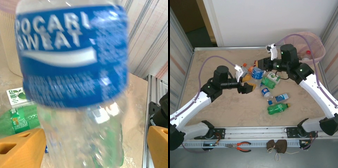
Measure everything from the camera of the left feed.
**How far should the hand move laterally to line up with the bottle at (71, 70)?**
left by 10 mm

